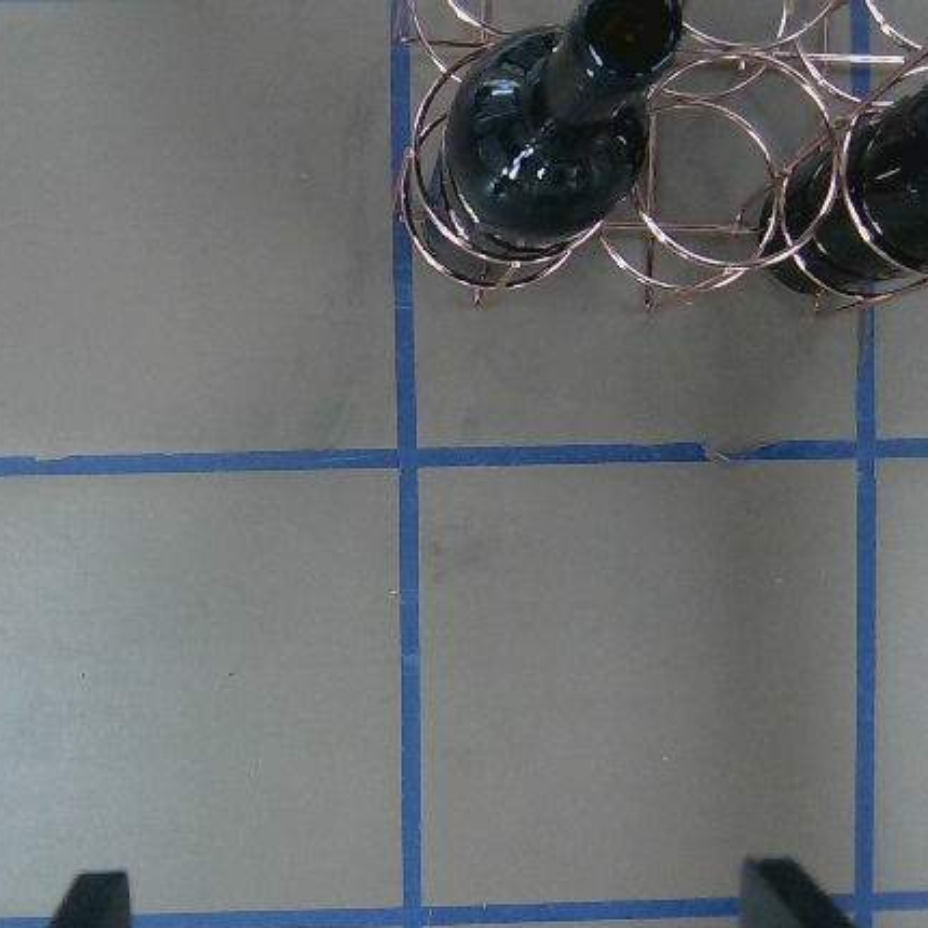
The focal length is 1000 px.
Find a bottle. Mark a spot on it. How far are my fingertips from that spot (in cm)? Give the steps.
Where the fingertips would meet: at (429, 886), depth ≈ 16.0 cm
Bottle: at (544, 149), depth ≈ 32.7 cm
Forward = object depth - fingertip depth = 32.7 - 16.0 = 16.7 cm
Right of the fingertips ≈ 4.9 cm
Down from the fingertips ≈ -17.9 cm
Straight-line distance = √(forward² + right² + down²) = √(16.7² + 4.9² + (-17.9)²) = 25.0 cm
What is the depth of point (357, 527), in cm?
51.3
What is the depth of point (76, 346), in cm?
50.7
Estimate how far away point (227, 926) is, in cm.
52.0
